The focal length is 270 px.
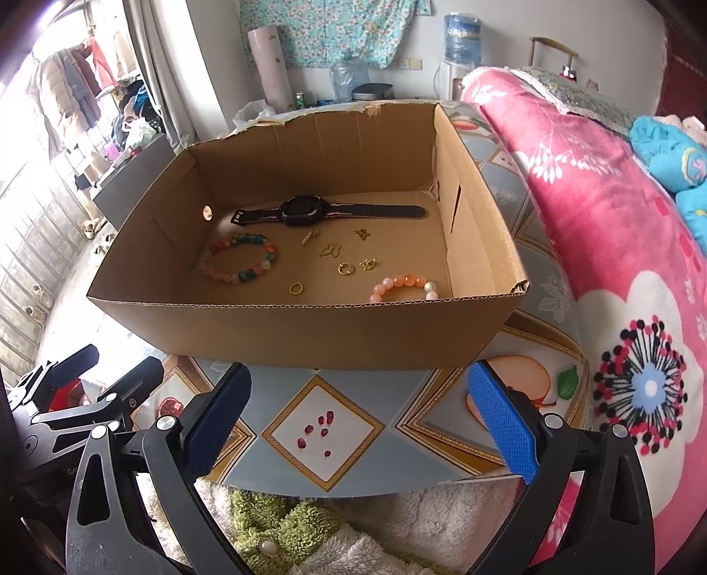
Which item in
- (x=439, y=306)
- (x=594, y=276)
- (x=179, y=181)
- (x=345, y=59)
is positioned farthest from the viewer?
(x=345, y=59)

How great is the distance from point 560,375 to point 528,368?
3.0 cm

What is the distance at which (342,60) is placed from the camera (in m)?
1.341

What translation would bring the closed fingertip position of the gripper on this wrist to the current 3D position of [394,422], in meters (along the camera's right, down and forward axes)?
(0.023, 0.057, 0.048)

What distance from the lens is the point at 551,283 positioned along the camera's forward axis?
0.682 ft

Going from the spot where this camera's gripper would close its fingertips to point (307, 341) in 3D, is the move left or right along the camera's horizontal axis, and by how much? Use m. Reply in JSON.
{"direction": "left", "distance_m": 0.030}

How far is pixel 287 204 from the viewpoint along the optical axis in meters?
0.297

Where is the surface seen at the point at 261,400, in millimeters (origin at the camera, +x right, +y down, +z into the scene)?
(-80, 88, 196)

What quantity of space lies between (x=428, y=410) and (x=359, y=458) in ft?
0.197

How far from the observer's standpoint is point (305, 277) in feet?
0.836

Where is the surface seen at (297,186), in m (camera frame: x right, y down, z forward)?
(-0.076, -0.125, 0.303)

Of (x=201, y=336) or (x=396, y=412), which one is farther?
(x=396, y=412)

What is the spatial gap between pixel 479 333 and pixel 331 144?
0.238 metres

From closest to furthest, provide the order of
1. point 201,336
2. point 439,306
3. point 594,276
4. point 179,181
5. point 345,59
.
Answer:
point 439,306 < point 201,336 < point 594,276 < point 179,181 < point 345,59

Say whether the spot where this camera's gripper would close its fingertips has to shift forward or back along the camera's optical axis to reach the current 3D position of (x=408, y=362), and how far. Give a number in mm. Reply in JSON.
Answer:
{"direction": "forward", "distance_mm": 46}

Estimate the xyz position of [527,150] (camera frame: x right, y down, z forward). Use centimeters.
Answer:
(28.1, -23.7, 35.2)

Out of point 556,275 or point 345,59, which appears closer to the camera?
point 556,275

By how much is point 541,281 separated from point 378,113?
0.224 m

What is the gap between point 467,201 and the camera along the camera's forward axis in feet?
0.542

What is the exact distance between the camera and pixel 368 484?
0.505 feet

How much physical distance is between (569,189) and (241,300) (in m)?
0.427

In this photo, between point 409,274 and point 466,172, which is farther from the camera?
point 409,274

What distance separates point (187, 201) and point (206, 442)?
297 millimetres

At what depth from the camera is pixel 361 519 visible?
0.593ft

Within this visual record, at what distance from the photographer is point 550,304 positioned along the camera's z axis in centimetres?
19.7

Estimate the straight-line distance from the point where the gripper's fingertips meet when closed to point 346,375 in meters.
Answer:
0.078

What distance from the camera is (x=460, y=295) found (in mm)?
197
